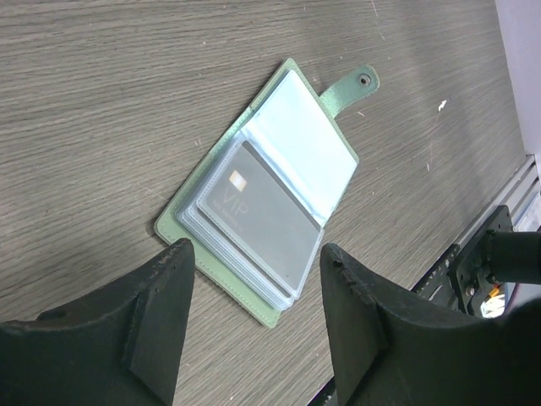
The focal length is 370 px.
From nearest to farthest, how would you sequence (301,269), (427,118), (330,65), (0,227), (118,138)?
(0,227) → (118,138) → (301,269) → (330,65) → (427,118)

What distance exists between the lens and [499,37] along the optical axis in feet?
1.940

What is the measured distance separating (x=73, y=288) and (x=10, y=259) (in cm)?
2.9

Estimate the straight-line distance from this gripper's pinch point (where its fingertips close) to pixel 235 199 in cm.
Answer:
6.3

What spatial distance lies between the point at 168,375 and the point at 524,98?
73.1cm

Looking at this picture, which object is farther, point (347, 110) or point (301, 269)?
point (347, 110)

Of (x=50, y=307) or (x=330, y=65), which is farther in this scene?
(x=330, y=65)

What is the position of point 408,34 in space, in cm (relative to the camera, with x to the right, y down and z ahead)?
(14.8, -18.1, 39.3)

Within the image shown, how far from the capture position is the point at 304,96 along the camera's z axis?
261 millimetres

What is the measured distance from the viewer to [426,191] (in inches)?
15.42

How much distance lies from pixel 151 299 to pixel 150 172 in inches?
4.55

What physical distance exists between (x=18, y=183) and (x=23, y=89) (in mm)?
42

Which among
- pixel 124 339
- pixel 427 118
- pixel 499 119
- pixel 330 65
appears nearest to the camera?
pixel 124 339

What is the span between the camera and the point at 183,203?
0.198 metres

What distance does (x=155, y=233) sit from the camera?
0.624 feet

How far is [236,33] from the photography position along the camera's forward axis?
0.783 ft

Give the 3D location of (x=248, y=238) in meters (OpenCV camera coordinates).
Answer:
(-0.013, 0.021, 0.210)

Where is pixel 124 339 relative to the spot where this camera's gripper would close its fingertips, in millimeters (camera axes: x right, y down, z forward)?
(-24, 9, -76)

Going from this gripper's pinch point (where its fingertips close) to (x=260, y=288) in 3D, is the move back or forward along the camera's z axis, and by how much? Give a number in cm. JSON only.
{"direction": "forward", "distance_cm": 7.1}

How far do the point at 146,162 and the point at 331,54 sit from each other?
0.624ft

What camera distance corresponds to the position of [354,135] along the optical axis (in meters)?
0.314

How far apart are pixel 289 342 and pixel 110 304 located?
0.189 metres

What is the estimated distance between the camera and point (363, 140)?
0.324 meters

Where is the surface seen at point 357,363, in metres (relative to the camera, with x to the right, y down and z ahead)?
(0.022, 0.040, 0.091)

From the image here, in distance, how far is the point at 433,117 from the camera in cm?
41.6

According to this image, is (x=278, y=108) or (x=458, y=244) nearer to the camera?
(x=278, y=108)

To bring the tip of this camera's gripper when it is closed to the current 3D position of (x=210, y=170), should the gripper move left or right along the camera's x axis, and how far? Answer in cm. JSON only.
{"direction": "left", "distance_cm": 2.8}
